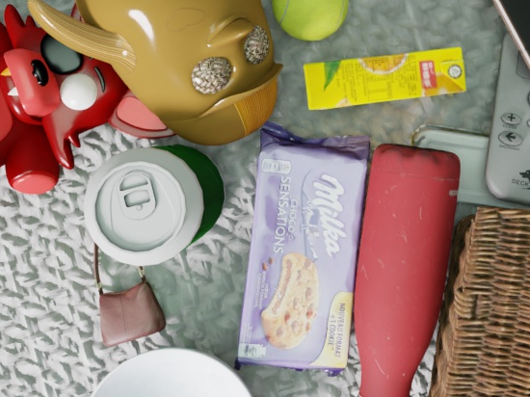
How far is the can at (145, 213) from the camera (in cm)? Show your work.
Endpoints: (83, 204), (223, 204)
Actual span ≈ 11.2 cm
Apparent span = 223 - 83 = 140 px
Focal length ≈ 880 px
Distance = focal length × actual span / apparent span = 880 × 11.2 / 140 = 70.4 cm
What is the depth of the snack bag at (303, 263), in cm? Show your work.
Endpoints: (316, 139), (290, 368)
Actual span ≈ 19.7 cm
Apparent span = √((316 - 290)² + (368 - 139)²) = 230 px
Distance = focal length × actual span / apparent span = 880 × 19.7 / 230 = 75.4 cm
